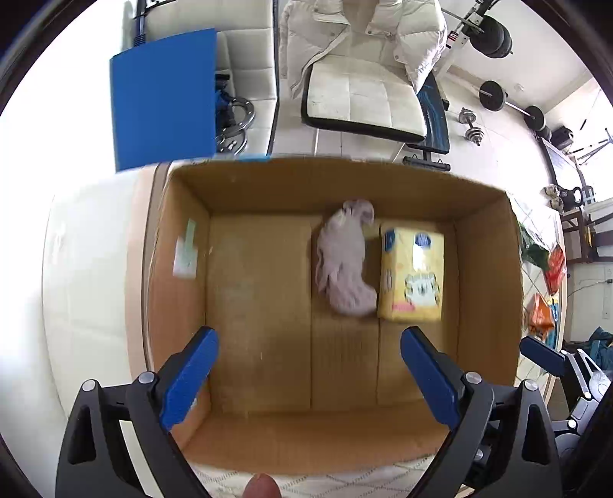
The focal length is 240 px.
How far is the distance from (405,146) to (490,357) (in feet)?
3.981

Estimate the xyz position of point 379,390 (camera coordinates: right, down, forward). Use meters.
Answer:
(0.088, 0.160, 0.249)

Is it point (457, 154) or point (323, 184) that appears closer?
point (323, 184)

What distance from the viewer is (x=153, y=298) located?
0.148 m

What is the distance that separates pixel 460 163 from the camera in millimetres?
1124

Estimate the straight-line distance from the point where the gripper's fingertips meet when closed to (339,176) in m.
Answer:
0.120

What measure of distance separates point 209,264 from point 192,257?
0.120 ft

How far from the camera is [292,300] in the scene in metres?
0.254

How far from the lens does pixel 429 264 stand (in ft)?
0.726

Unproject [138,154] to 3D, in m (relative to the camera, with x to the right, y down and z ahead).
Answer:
(-0.455, -0.284, 0.462)

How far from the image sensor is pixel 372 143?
1098 mm

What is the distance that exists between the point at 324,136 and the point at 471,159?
0.966 meters

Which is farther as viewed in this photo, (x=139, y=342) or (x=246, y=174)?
(x=139, y=342)

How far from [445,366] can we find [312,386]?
0.206 meters

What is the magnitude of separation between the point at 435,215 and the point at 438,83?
175.0cm

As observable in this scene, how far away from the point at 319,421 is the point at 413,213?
26.6 centimetres

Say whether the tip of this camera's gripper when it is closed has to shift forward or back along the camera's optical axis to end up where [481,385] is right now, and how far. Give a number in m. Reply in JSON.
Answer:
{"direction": "back", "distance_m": 0.073}

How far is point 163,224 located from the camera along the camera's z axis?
0.516 ft

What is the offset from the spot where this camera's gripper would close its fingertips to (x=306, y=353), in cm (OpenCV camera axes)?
(-0.2, 6.8, 11.8)

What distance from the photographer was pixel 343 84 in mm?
646

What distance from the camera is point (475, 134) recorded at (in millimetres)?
1080

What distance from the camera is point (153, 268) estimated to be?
14.9 centimetres

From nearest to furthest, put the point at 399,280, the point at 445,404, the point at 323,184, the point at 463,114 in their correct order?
the point at 445,404 → the point at 323,184 → the point at 399,280 → the point at 463,114

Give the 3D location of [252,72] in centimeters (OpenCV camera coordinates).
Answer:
(-16.4, -55.1, 51.3)

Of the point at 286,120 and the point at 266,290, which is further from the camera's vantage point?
the point at 286,120

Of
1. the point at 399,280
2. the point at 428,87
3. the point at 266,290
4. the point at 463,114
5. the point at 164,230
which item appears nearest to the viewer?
the point at 164,230

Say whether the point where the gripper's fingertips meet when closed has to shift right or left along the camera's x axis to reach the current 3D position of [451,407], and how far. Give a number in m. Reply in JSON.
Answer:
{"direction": "right", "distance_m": 0.049}
